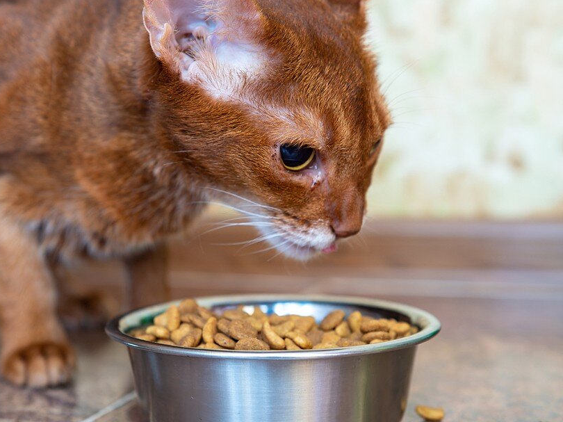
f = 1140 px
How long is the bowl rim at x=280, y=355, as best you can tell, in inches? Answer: 5.3 in.
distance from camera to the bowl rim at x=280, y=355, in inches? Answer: 16.9 in.
